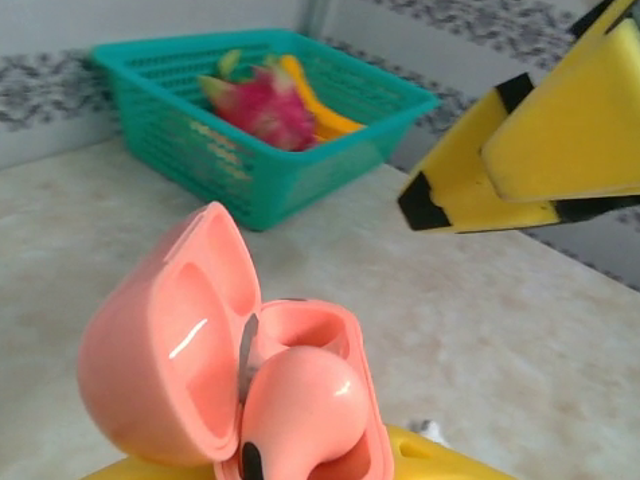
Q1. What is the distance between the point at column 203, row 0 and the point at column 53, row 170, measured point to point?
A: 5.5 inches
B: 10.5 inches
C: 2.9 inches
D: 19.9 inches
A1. B

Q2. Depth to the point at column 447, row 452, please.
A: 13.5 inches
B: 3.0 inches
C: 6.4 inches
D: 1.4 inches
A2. B

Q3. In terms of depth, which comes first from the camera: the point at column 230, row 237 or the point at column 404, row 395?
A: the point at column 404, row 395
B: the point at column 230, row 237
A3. B

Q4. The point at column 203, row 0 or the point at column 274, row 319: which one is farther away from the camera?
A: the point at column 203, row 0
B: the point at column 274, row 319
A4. A

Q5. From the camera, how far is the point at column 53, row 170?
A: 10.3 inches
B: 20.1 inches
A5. B

